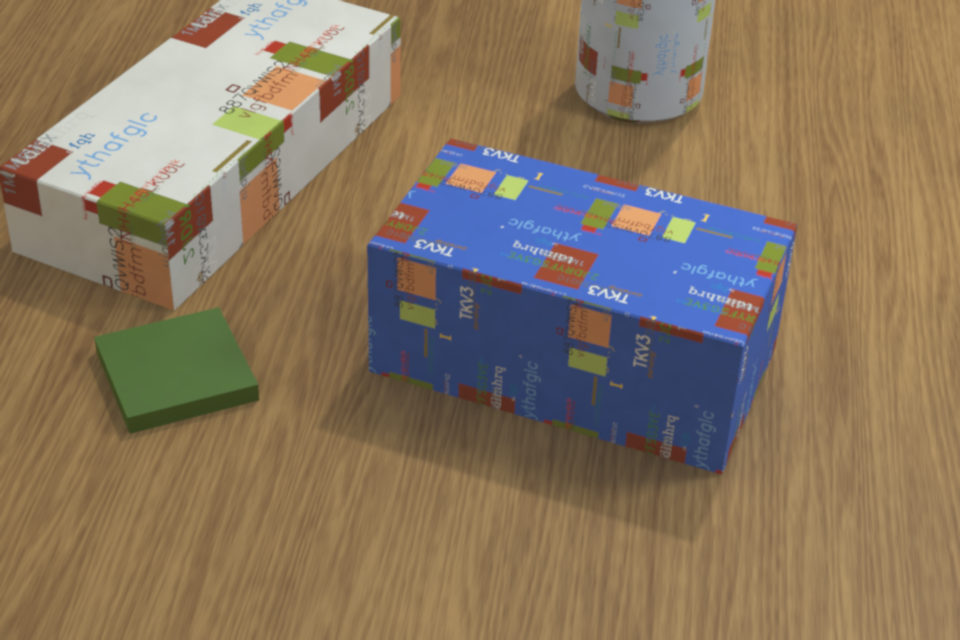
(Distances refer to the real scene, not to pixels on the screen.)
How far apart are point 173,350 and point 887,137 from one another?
396 millimetres

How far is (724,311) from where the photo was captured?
0.662 meters

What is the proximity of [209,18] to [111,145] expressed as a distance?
0.123 meters

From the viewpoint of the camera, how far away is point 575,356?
682 mm

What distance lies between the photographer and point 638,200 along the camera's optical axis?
718mm

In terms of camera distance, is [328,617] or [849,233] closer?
[328,617]

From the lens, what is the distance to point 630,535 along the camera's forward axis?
0.662 m

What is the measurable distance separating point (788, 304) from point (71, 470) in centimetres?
32.6

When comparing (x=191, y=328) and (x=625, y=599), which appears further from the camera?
(x=191, y=328)

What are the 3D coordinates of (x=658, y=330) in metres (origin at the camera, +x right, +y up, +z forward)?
(0.069, -0.004, 0.658)

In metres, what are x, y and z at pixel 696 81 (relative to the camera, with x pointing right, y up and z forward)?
(0.113, 0.124, 0.886)

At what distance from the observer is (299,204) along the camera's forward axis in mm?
828

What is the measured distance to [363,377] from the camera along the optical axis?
730 millimetres

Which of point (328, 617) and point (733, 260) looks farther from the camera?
point (733, 260)

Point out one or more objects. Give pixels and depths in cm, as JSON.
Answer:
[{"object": "tile", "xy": [175, 369], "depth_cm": 71.7}]

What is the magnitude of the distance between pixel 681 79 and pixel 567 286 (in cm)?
24.2

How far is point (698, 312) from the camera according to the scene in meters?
0.661

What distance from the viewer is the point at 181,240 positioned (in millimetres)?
747
